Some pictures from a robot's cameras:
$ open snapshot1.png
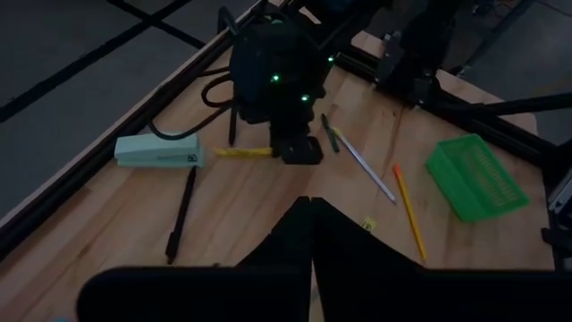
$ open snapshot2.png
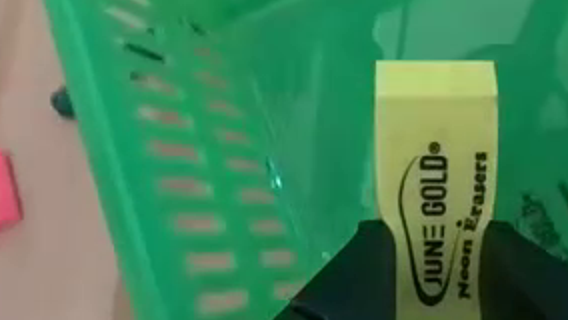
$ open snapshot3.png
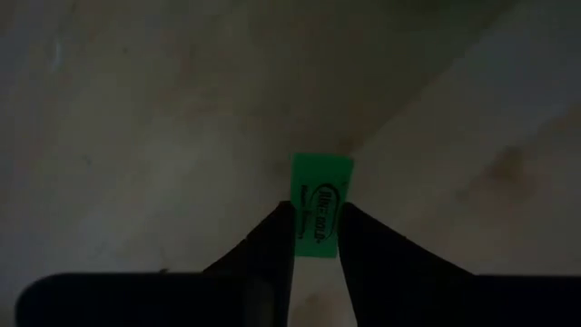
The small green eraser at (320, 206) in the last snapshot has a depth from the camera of 102 mm.
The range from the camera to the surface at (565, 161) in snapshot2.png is 133 mm.
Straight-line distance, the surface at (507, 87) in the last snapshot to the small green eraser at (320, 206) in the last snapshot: 86 mm.
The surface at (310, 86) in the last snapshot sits 111 mm from the camera.
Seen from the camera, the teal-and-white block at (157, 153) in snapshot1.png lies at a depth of 405 mm.
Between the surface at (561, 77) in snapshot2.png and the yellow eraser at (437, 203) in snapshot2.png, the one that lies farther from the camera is the surface at (561, 77) in snapshot2.png.
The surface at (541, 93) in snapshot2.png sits 137 mm from the camera.
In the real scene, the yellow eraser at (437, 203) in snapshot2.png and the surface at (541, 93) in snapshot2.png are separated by 55 mm, point to point.
